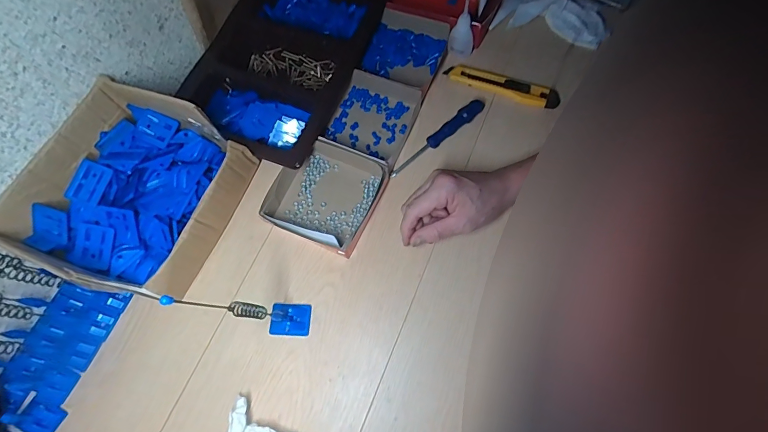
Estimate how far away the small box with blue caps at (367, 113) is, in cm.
52.5
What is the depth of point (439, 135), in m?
0.506
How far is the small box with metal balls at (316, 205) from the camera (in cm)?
48.7
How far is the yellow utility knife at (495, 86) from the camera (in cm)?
54.9
